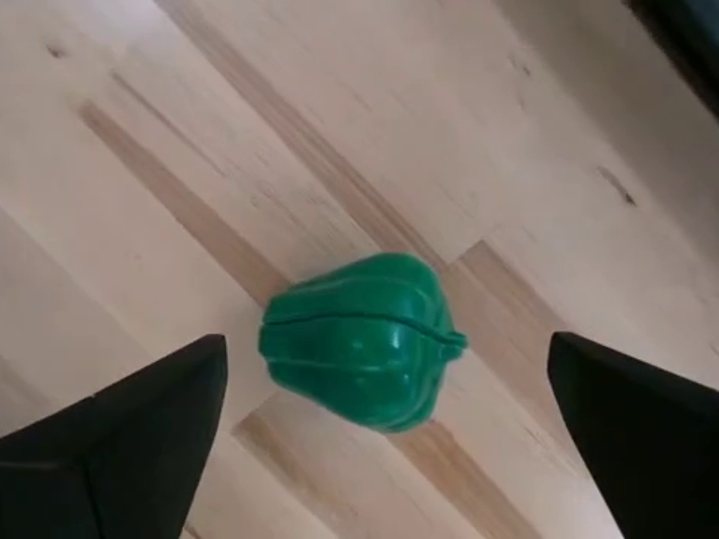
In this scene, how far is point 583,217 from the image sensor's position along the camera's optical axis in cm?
14.8

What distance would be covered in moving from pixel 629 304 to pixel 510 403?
0.049 meters

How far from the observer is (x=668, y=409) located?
72 millimetres

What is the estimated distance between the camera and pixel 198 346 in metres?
0.098

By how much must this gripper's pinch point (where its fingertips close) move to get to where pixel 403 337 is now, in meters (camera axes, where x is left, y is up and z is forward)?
(-0.003, 0.002, 0.011)

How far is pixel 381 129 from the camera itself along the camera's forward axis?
147 mm

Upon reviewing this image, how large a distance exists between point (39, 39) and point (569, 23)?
6.29 inches

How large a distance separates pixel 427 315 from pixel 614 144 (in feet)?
0.251

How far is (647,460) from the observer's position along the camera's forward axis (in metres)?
0.077

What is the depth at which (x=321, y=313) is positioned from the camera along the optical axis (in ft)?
0.421

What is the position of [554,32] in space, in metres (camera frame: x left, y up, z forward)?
(-0.055, 0.067, 0.137)

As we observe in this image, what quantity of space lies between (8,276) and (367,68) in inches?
5.69

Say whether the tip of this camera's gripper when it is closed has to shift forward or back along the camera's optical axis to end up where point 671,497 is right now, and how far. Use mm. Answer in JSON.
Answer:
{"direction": "back", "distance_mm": 37}

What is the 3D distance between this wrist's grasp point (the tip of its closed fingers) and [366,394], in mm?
21

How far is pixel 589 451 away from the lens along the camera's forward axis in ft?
0.303

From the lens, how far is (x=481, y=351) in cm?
16.1

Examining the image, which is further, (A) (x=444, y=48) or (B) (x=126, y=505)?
(A) (x=444, y=48)

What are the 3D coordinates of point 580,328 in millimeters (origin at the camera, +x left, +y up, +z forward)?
(-70, -19, 156)

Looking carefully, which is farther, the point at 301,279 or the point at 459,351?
the point at 301,279

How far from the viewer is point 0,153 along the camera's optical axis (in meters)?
0.159

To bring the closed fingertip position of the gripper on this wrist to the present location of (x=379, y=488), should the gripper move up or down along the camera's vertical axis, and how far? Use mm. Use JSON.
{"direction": "down", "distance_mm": 61}

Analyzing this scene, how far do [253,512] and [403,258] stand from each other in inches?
4.73

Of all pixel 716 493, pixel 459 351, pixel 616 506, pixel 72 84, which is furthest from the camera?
pixel 72 84

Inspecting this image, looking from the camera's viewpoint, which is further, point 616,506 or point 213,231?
point 213,231

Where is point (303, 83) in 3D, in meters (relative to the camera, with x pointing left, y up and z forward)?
(0.017, 0.056, 0.146)

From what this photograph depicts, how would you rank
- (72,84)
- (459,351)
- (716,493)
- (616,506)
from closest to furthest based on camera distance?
(716,493)
(616,506)
(459,351)
(72,84)

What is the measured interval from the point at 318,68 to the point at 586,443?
0.120 meters
